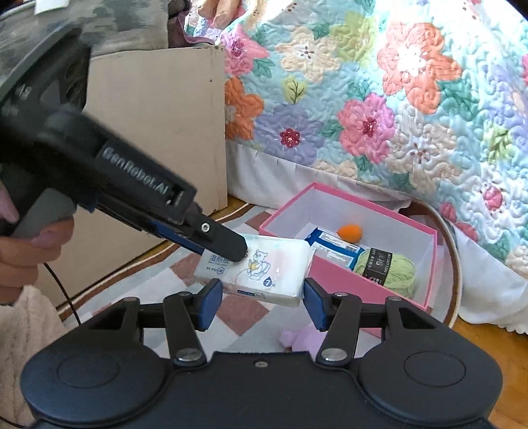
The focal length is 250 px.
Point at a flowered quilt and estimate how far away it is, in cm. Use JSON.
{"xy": [408, 96], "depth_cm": 31.9}
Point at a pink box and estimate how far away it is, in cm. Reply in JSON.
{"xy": [321, 206], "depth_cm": 52.0}
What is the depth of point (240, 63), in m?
0.464
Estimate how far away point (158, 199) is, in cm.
9.8
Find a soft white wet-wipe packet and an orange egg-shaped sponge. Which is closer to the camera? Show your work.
Soft white wet-wipe packet: pixel (272, 271), depth: about 13.3 cm
Orange egg-shaped sponge: pixel (350, 233), depth: about 47.6 cm
Depths: 13.3 < 47.6
Closer: soft white wet-wipe packet
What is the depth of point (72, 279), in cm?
35.0
